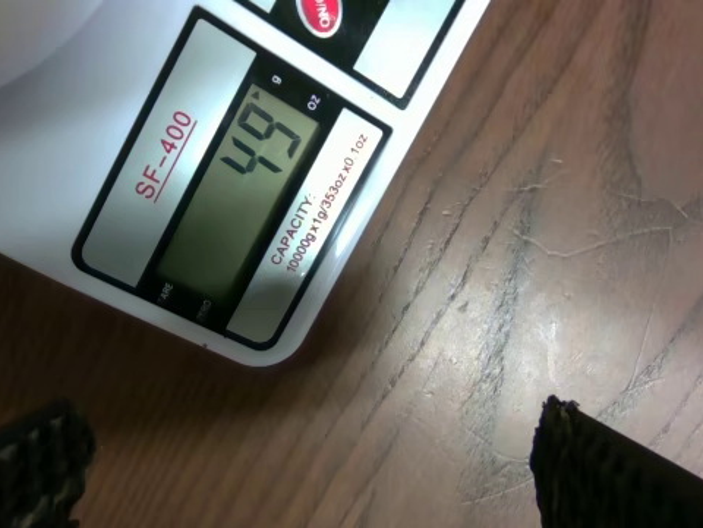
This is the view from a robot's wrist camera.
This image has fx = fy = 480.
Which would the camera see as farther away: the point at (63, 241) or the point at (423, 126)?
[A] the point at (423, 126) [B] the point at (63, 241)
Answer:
[A]
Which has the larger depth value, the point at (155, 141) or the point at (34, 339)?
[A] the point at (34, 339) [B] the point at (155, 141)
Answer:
[A]
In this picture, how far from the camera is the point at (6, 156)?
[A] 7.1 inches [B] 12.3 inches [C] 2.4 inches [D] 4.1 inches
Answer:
[D]
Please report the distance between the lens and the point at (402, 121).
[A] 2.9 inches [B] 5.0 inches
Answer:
[B]
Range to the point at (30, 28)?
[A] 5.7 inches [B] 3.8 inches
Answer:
[B]
